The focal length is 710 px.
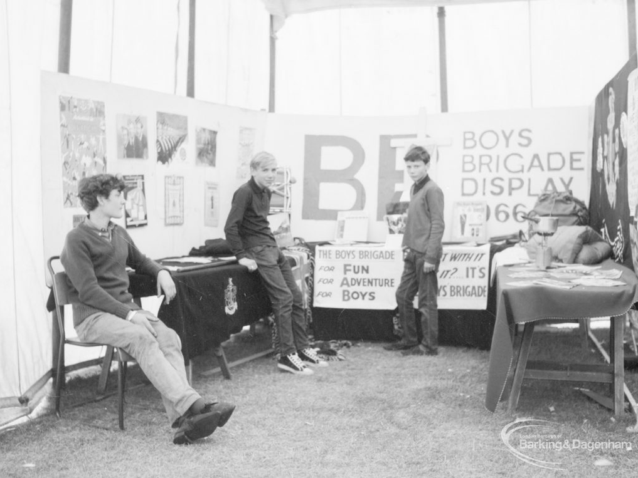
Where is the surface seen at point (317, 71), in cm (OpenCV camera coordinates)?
(-2, -164, 697)

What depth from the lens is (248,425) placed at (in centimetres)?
385

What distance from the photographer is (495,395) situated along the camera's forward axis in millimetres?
3819

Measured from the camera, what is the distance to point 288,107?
7.08m

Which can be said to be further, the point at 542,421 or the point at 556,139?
the point at 556,139

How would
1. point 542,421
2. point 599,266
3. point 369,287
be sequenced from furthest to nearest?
point 369,287, point 599,266, point 542,421

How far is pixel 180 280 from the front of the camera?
4.36m

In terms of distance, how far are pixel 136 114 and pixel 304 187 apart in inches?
83.0

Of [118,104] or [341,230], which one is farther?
[341,230]

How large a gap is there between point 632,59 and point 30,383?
4.07 meters

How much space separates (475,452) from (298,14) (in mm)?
4951

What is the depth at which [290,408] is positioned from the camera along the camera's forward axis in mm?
4156

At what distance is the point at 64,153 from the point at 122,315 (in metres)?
1.26

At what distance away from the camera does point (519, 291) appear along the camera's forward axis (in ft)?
12.1

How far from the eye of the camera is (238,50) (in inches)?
254

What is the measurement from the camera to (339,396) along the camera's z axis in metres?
4.38

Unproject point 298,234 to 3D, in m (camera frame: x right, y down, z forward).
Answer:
(-0.20, -0.04, 6.73)

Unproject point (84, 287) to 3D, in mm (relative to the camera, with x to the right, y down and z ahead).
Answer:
(-1231, 257, 3722)

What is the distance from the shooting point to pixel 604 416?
3790 millimetres

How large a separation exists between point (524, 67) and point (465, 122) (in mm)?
744

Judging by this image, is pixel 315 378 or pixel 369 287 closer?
pixel 315 378

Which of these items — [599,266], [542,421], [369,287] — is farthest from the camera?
[369,287]

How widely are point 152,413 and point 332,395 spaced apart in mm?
1098
